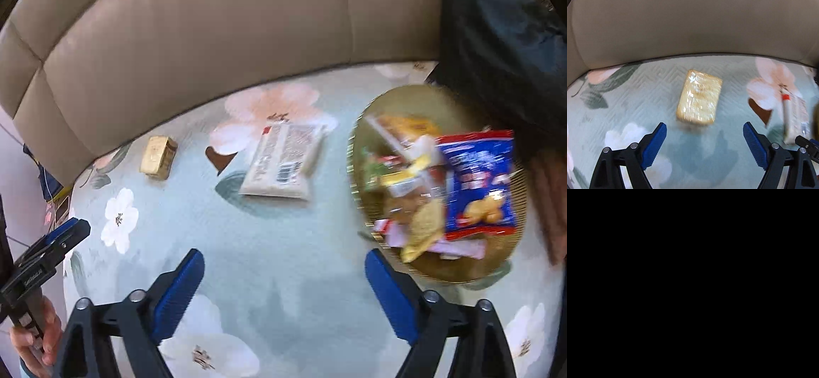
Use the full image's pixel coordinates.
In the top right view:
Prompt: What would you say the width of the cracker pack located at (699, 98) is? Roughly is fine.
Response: roughly 5 cm

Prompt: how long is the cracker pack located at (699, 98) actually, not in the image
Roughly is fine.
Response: It comes to about 8 cm.

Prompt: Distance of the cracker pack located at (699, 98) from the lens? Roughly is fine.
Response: Depth: 15 cm.

